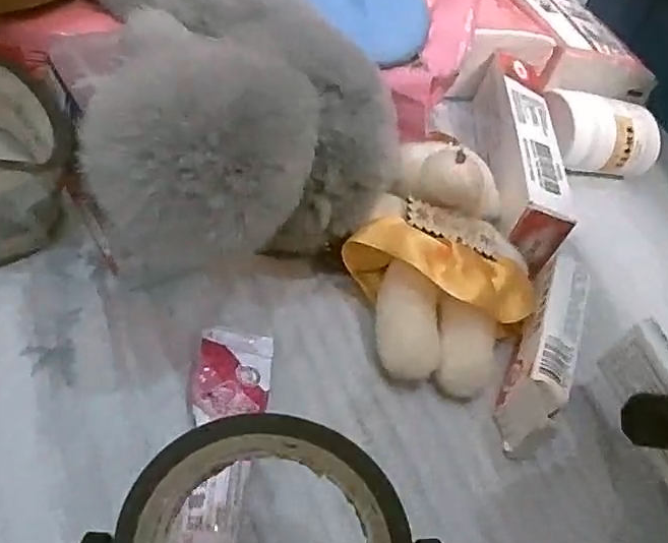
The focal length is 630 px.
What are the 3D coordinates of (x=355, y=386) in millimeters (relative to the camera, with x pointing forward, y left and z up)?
(210, -7, -39)

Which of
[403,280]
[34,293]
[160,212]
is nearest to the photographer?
[160,212]

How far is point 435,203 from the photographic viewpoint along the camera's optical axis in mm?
243

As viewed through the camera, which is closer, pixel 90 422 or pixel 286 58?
pixel 90 422

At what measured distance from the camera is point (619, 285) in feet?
0.96

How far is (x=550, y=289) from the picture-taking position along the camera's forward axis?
9.21 inches

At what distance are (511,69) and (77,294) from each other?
25.2 cm

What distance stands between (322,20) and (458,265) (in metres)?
0.10

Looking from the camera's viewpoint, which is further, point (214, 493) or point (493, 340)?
point (493, 340)

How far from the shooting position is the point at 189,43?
0.597 feet

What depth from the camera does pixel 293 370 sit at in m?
0.21

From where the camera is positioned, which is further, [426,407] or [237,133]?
[426,407]

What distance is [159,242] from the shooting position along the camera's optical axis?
0.547ft

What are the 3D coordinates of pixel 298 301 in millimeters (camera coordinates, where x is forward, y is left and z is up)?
(226, 13, -11)

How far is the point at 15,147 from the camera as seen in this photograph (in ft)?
0.64

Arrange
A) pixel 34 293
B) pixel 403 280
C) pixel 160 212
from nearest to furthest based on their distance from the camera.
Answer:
pixel 160 212, pixel 34 293, pixel 403 280

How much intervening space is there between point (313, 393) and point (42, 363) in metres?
0.09

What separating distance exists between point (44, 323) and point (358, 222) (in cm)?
11.5

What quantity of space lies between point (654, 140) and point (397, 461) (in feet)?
0.88

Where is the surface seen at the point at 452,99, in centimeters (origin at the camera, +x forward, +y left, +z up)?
(35.1, -7.0, 10.2)

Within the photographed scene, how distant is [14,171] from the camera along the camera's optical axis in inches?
6.96

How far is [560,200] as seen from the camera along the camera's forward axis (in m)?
0.25

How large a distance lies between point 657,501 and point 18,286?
0.26 metres
